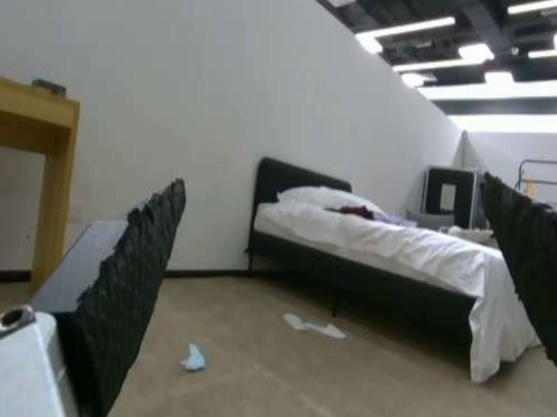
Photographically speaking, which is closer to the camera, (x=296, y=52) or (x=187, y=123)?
(x=187, y=123)

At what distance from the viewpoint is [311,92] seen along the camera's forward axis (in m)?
3.697

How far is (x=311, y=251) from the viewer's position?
9.113ft

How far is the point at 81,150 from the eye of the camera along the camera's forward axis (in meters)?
2.308

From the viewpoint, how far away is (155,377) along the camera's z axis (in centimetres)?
142.0

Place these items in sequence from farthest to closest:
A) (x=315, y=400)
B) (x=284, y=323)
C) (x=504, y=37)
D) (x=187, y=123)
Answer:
(x=504, y=37) → (x=187, y=123) → (x=284, y=323) → (x=315, y=400)

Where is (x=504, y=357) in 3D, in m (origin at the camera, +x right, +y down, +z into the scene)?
(1.265, 0.626, 1.951)

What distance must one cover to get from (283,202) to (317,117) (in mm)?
987

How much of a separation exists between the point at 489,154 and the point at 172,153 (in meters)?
5.736

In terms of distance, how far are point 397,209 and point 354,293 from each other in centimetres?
284.2

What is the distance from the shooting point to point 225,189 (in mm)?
3059

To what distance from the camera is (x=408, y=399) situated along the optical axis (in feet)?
5.114

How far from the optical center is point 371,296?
7.879 feet

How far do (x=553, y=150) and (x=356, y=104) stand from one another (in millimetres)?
3692

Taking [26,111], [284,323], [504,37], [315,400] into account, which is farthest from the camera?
[504,37]

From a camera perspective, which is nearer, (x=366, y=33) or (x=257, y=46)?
(x=257, y=46)

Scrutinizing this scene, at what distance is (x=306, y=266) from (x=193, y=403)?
1.601 meters

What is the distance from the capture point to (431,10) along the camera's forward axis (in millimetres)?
6533

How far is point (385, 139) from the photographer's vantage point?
4746mm

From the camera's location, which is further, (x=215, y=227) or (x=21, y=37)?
(x=215, y=227)

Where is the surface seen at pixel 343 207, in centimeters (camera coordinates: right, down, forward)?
(56.0, -1.1, 307.5)

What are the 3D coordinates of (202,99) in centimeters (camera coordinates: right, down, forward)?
(-58.0, -63.9, 285.9)

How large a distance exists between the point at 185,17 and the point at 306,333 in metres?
1.903
